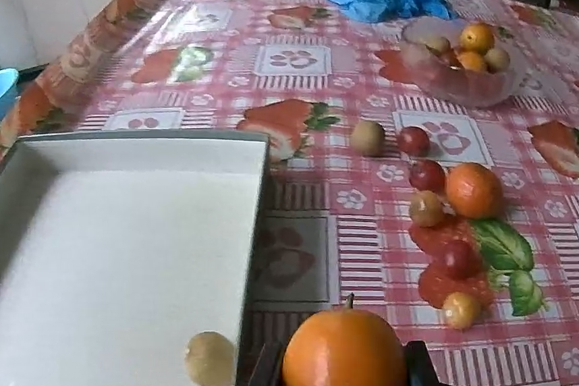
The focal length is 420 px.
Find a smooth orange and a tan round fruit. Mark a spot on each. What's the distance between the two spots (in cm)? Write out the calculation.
Smooth orange: at (342, 368), depth ≈ 9.7 cm
Tan round fruit: at (211, 355), depth ≈ 18.0 cm
Offset across the image ≈ 6.4 cm
Depth offset = 18.0 − 9.7 = 8.3 cm
Distance = √(offset across the image² + depth offset²) = √(6.4² + 8.3²) = 10.5 cm
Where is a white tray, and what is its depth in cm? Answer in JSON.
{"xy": [98, 249], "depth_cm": 23.3}
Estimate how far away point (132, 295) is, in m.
0.217
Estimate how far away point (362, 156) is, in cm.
30.7
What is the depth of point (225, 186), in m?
0.274
